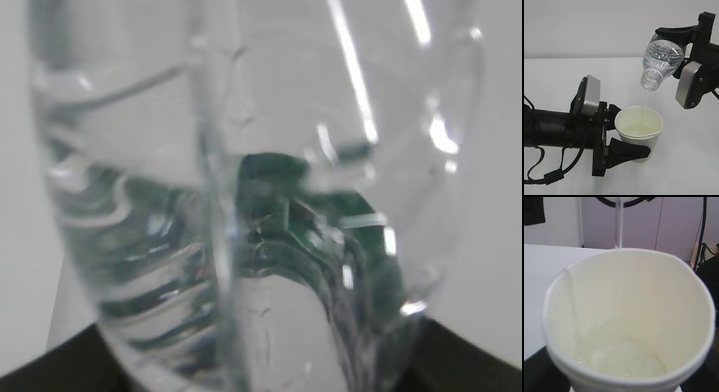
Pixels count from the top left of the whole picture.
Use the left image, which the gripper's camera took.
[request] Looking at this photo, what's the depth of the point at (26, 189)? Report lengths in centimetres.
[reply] Close to 43.2 cm.
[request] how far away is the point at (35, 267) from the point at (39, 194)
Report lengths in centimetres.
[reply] My estimate is 8.0 cm.
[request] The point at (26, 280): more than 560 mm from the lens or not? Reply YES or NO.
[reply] NO.
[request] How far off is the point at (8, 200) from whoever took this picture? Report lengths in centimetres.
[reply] The point at (8, 200) sits about 40.3 cm away.
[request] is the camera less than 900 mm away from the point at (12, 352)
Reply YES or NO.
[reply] YES.
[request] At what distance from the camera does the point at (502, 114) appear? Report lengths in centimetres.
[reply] Depth: 32.5 cm.
